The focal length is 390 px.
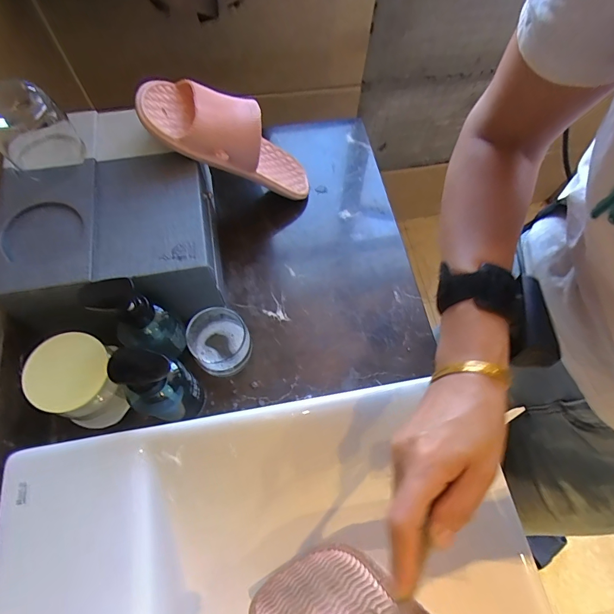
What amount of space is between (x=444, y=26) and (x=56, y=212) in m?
0.830

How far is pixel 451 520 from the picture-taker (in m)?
0.223

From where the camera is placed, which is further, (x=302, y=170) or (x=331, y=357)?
(x=302, y=170)

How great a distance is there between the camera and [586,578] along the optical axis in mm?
995

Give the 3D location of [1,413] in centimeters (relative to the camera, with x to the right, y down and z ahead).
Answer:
(-31.3, 10.9, 40.1)

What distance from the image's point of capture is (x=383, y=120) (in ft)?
3.315

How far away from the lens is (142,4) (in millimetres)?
577

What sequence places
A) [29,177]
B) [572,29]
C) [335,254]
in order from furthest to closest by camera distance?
[335,254] → [29,177] → [572,29]

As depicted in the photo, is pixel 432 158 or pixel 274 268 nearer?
pixel 274 268

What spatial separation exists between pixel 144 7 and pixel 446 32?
603 mm

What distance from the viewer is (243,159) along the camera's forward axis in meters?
0.508

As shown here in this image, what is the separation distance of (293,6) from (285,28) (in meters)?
0.039

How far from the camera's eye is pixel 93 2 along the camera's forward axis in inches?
22.96

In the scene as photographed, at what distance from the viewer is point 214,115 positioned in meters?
0.465

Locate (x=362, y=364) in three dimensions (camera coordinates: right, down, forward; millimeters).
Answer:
(73, 75, 516)

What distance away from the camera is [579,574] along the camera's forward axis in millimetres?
1000

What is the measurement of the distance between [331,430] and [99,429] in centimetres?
28.7

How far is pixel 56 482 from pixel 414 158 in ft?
3.749

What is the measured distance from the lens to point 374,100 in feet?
3.116

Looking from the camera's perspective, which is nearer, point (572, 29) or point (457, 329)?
point (572, 29)

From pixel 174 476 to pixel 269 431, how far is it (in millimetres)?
93

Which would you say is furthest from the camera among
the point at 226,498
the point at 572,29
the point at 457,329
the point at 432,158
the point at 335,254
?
the point at 432,158

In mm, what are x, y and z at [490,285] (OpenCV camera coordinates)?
(127, -15, 271)
